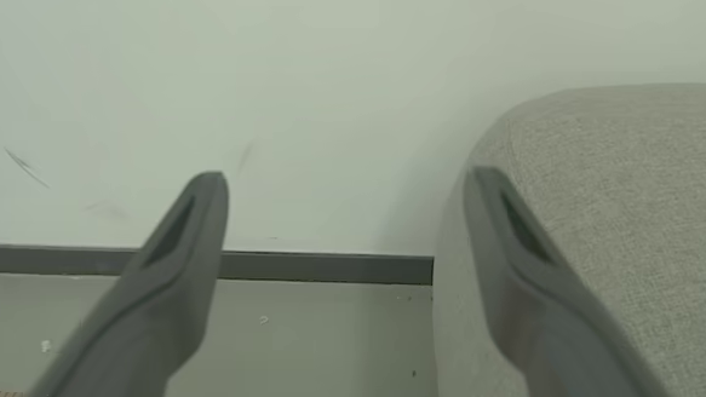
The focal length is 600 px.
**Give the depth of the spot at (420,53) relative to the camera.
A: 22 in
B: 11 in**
A

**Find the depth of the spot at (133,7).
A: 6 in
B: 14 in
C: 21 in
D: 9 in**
C

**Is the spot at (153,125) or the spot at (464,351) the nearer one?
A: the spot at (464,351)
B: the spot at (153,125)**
A

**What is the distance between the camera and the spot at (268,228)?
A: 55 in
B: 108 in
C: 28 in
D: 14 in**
C

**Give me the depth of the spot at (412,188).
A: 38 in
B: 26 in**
B

